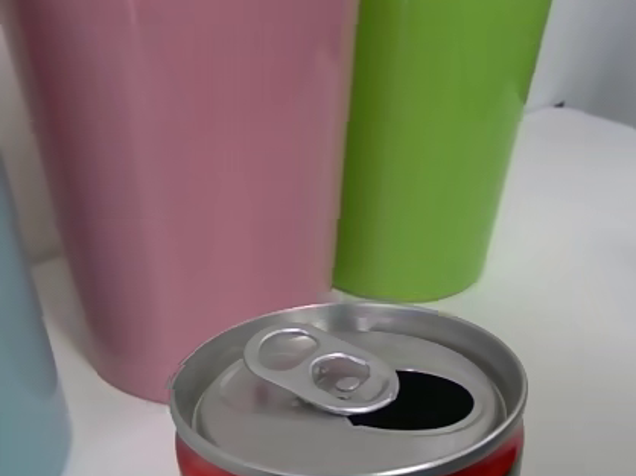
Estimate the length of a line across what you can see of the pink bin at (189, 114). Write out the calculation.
True size ~ 13.9 cm
Edges: (39, 143), (341, 164)
Size in pixels = sqrt((341 - 39)**2 + (164 - 143)**2) = 303 px
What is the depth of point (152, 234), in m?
0.269
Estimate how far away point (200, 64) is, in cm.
22.7
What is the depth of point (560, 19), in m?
0.779
